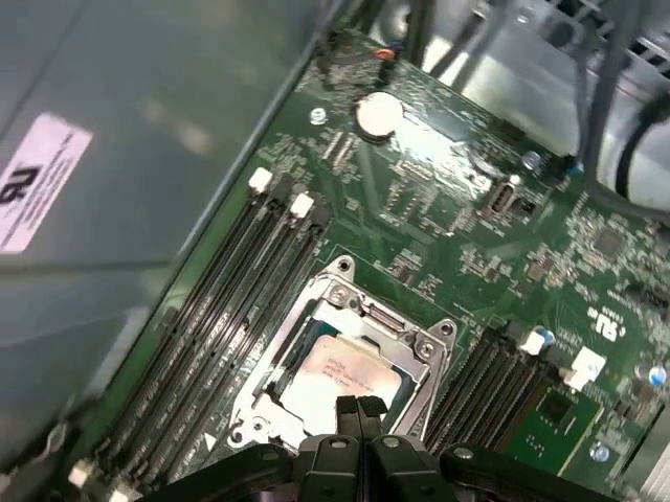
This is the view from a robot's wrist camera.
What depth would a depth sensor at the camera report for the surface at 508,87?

I'd say 20.6 centimetres.

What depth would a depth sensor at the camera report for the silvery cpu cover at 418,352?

I'd say 18.6 centimetres.

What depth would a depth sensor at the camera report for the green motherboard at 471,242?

I'd say 19.2 centimetres.

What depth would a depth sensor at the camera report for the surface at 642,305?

I'd say 19.3 centimetres.

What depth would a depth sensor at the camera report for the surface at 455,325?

I'd say 19.1 centimetres.

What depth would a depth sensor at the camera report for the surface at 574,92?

I'd say 20.5 centimetres.

